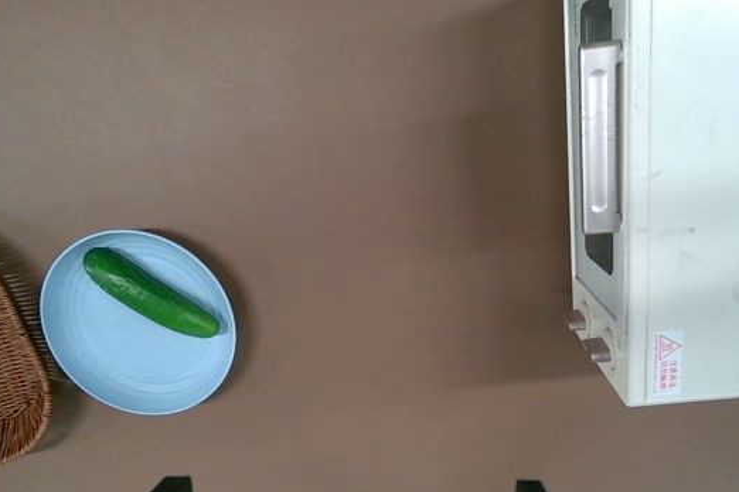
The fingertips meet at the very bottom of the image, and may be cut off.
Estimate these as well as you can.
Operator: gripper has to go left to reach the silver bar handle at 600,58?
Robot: No.
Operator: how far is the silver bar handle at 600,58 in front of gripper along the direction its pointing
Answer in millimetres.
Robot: 242
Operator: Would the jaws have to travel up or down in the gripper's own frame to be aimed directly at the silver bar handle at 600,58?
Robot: up
